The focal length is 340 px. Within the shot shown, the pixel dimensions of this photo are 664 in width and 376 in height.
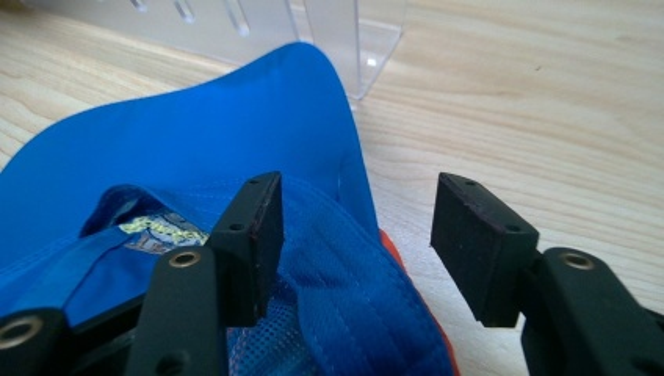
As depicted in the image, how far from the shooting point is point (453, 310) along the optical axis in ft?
0.416

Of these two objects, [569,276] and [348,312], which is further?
[348,312]

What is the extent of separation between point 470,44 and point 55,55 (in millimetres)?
273

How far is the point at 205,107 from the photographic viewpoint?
18.3cm

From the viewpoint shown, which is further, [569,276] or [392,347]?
[392,347]

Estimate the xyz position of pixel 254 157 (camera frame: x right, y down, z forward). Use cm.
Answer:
(-3.7, -1.4, 16.4)

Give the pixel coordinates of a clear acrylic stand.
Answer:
(345,30)

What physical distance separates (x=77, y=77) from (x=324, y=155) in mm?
185

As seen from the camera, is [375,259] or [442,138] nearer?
[375,259]

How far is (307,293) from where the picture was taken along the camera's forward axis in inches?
3.53

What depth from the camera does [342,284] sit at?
0.097m

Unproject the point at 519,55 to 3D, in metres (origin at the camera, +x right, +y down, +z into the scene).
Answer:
(0.105, -0.074, 0.188)

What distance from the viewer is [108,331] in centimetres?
6.2

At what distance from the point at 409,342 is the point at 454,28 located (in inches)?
7.37

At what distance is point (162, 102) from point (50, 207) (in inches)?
2.91

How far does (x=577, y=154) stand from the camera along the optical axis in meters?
0.153

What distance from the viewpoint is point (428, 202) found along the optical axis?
5.88 inches

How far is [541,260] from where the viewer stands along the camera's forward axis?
2.69 inches
